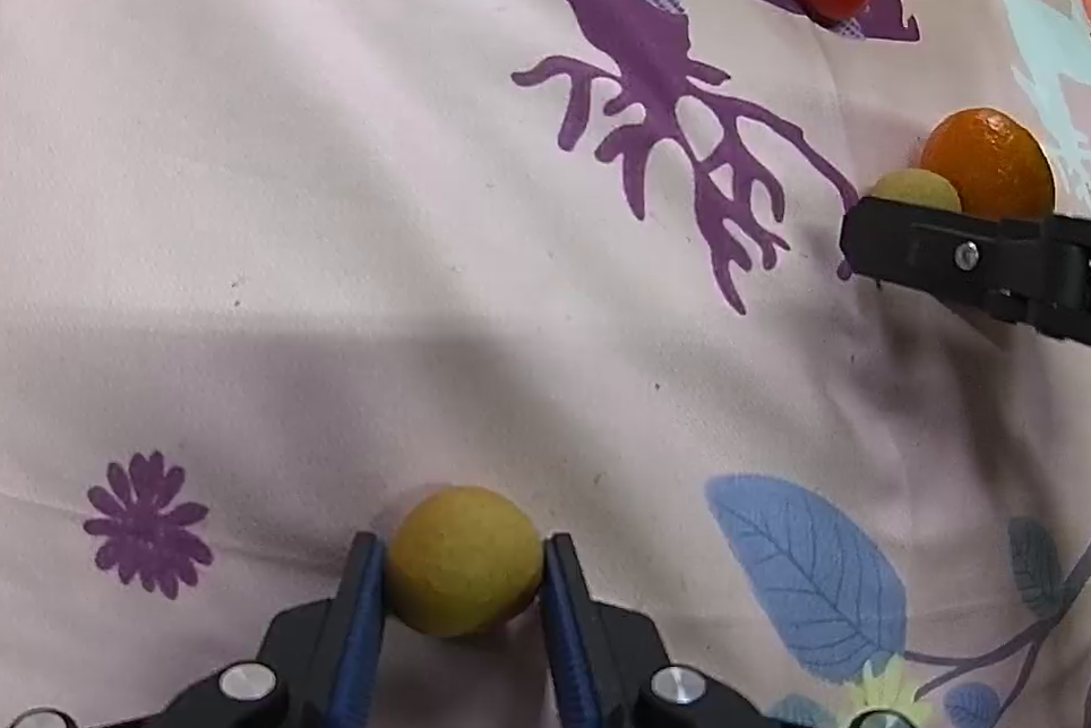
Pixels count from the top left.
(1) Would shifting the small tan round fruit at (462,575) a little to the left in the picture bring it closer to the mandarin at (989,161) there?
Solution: no
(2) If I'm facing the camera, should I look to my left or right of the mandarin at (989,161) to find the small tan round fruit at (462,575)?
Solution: right
